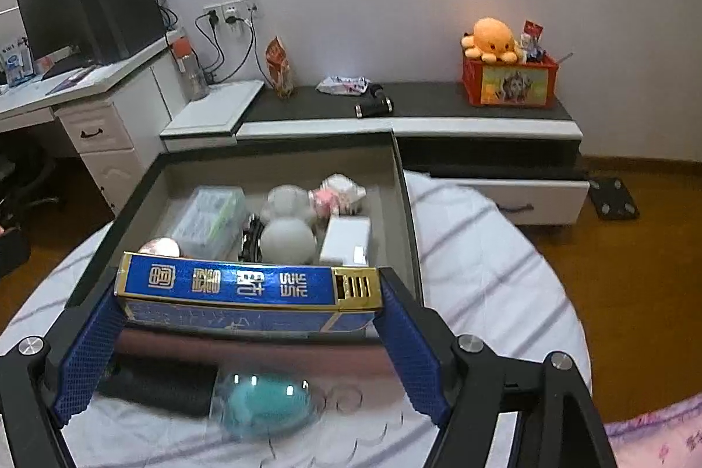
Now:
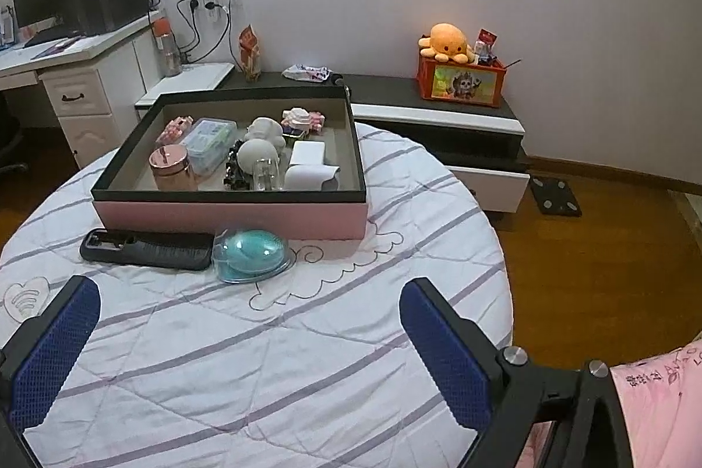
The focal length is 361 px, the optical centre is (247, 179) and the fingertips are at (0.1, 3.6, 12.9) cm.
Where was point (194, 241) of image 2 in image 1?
[192, 379]
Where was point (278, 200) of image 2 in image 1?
[301, 341]
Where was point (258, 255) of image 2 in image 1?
[271, 413]
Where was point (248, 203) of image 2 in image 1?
[260, 342]
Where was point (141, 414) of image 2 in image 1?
out of view
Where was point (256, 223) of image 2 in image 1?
[271, 362]
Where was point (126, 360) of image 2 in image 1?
out of view
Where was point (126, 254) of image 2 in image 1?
[112, 386]
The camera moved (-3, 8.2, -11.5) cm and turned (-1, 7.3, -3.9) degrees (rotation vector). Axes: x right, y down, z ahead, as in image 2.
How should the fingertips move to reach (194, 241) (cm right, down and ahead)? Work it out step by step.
Same point in image 1: (192, 379)
Lens distortion: too large to triangulate
Depth by eye: about 35.3 cm
Right of the camera: about -5.3 cm
Down from the camera: about 6.2 cm
Offset = (right, down, depth) - fingertips = (-5.3, 6.2, 35.3) - (0.1, 3.6, 12.9) = (-5.4, 2.6, 22.4) cm
If I closed now, would that point be between the fingertips? no
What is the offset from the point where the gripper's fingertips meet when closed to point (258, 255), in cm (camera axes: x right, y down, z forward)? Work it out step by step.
Same point in image 1: (271, 413)
Lens distortion: too large to triangulate
Depth by eye: about 31.3 cm
Right of the camera = (x - centre x) * depth / focal length = (258 - 247) * 31.3 / 361 = 1.0 cm
Down from the camera = (y - centre y) * depth / focal length = (255 - 179) * 31.3 / 361 = 6.6 cm
Offset = (right, down, depth) - fingertips = (1.0, 6.6, 31.3) - (0.1, 3.6, 12.9) = (0.9, 3.0, 18.4) cm
If I closed now, would that point be between the fingertips? no
